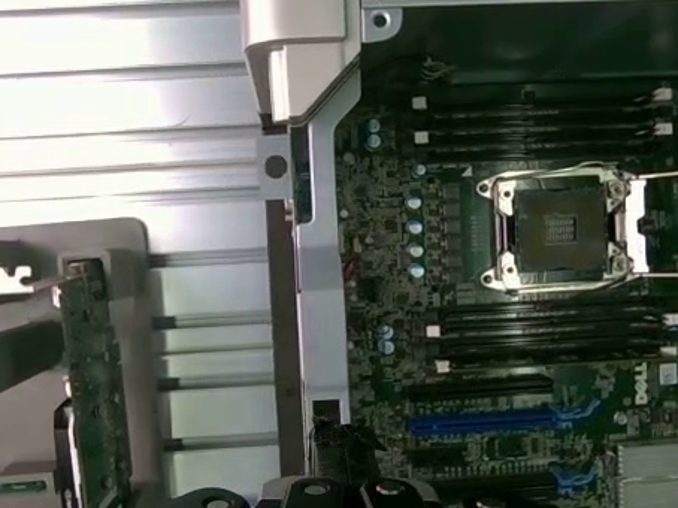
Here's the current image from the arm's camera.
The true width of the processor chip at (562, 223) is 2 in.
